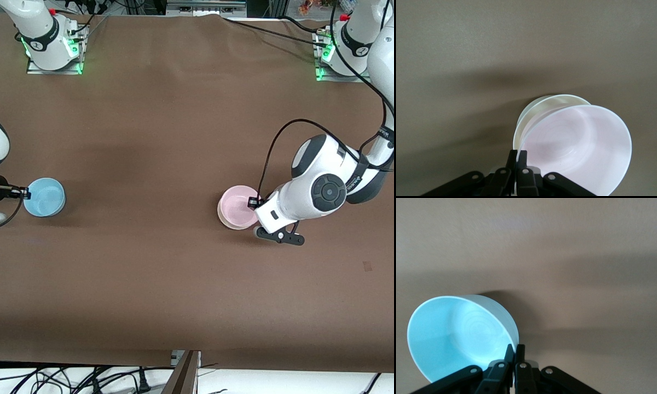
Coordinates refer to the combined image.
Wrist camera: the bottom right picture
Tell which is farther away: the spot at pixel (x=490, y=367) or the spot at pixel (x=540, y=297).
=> The spot at pixel (x=540, y=297).
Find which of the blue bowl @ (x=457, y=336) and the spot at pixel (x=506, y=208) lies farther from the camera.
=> The blue bowl @ (x=457, y=336) is deeper.
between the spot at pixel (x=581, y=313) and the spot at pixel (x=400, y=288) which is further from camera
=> The farther one is the spot at pixel (x=400, y=288).
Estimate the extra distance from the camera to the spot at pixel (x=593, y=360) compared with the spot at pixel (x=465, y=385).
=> I'd say 92 mm.
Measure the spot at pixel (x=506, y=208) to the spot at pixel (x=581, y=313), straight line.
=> Roughly 135 mm in a straight line.
